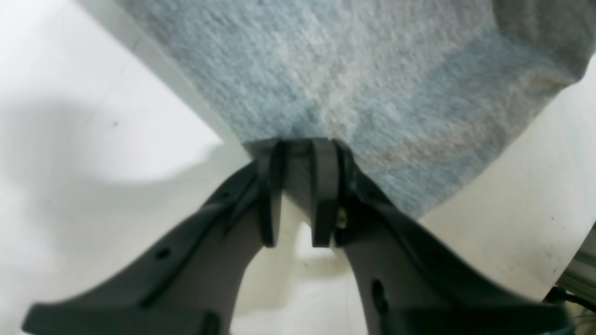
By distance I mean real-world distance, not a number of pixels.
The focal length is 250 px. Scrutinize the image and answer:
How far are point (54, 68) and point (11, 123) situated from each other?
2.8cm

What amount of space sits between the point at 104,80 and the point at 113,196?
0.152 feet

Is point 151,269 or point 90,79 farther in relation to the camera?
point 90,79

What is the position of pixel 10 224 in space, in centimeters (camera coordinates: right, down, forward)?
(-12.2, 2.3, 10.2)

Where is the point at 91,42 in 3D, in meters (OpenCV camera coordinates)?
(-0.078, -0.048, 0.093)

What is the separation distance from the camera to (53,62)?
9.3 cm

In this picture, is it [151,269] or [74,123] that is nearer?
[151,269]

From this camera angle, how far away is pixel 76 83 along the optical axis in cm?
9.5

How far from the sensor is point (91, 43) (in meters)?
0.093

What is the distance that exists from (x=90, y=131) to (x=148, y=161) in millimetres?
24

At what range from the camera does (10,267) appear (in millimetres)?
106

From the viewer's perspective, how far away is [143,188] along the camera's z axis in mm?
106

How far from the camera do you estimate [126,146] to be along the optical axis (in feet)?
0.333

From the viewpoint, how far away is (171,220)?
110 millimetres

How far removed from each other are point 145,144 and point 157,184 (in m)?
0.017

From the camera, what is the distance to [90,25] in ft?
0.302
